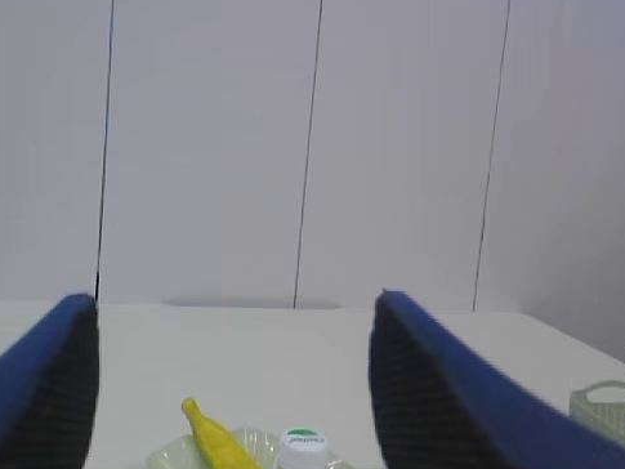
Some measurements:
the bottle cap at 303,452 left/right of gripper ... Right.
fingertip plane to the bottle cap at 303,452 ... 20.1cm.
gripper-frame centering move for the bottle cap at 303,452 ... 4.6cm right, 22.8cm down.
